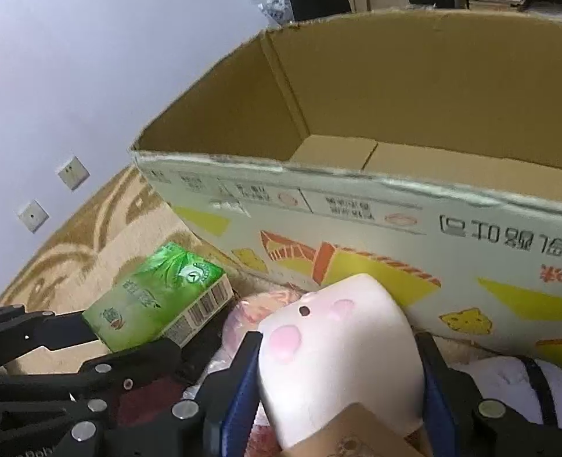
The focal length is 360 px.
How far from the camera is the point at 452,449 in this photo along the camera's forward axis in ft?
0.20

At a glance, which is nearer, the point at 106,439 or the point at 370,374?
the point at 106,439

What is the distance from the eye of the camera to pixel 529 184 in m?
0.19

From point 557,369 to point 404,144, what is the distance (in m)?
0.20

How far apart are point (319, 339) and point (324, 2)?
1.17m

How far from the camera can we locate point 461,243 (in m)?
0.10

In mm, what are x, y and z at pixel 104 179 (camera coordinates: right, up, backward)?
(-624, 176, -1141)

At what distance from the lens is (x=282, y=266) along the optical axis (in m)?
0.19

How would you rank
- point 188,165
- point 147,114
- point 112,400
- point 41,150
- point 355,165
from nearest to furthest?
point 112,400, point 188,165, point 355,165, point 41,150, point 147,114

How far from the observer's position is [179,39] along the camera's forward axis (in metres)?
1.06

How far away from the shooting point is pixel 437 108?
0.22 metres

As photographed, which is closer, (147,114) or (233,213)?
(233,213)

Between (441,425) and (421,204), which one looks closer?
(441,425)

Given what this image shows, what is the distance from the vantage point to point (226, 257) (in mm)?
234

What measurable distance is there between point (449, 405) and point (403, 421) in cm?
2.3

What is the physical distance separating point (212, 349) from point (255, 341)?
0.341 ft

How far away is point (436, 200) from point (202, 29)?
48.75 inches

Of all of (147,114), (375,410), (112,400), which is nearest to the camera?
(375,410)

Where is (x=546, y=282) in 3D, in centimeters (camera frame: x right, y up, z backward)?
(8.2, -1.6, -8.9)

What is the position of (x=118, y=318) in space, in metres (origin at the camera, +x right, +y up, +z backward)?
(-0.087, -0.045, -0.171)

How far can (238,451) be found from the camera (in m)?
0.07

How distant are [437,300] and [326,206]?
6.4 cm

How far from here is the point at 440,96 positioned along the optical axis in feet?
0.68
